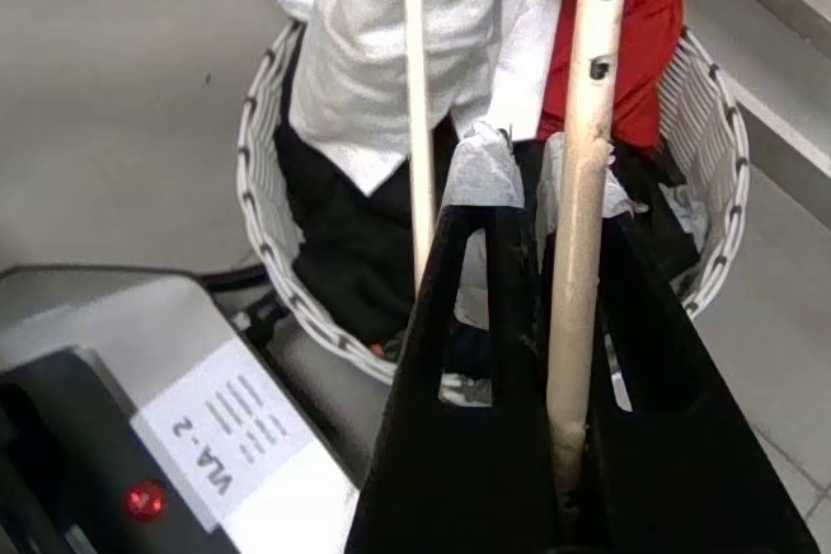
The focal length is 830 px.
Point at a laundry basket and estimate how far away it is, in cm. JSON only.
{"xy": [705, 131], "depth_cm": 63.8}
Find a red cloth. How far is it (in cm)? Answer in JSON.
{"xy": [655, 10], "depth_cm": 59.9}
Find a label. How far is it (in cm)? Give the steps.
Pixel: (226, 423)
Endpoints: (171, 472), (280, 388)
Apparent size = sqrt((280 - 171)**2 + (472 - 388)**2) = 138 px
Real size ~ 9.5 cm
Depth = focal length * real size / apparent size = 830 * 9.5 / 138 = 57.1 cm
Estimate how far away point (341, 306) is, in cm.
58.3
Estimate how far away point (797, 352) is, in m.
0.88
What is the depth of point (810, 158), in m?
0.89
